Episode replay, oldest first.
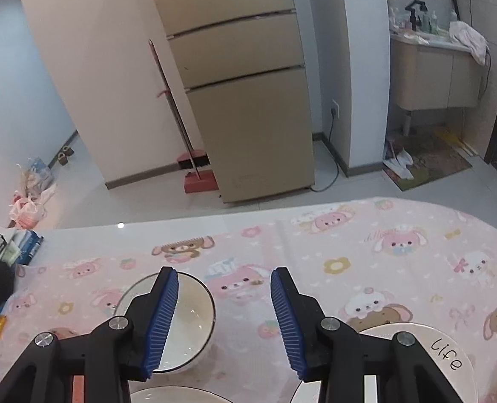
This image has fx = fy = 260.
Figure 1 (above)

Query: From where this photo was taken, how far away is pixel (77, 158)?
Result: Its depth is about 8.2 ft.
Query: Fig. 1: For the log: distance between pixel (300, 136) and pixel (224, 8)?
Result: ~2.2 ft
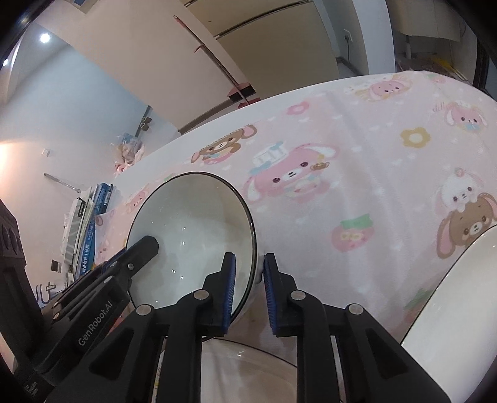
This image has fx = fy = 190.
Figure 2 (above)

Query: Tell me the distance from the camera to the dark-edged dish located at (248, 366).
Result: 0.3 ft.
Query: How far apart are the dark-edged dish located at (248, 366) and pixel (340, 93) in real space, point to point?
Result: I'd say 0.9 ft.
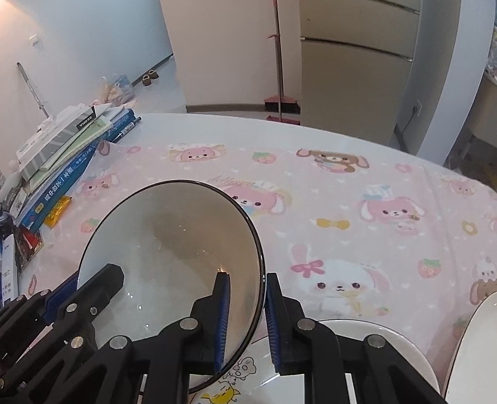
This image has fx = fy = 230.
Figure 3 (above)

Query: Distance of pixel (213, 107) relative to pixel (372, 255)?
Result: I'd say 5.8 ft.
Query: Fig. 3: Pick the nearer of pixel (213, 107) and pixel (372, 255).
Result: pixel (372, 255)
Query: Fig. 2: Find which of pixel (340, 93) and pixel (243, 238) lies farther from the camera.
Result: I'd go with pixel (340, 93).
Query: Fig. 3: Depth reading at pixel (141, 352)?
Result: Pixel (141, 352) sits about 0.2 ft away.
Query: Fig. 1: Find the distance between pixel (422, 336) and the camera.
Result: 0.7 ft.
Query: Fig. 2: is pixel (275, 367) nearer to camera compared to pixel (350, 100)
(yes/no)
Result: yes
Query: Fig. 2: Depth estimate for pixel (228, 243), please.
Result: The camera is 0.5 ft from pixel (228, 243).
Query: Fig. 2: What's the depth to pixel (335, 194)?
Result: Its depth is about 0.5 ft.
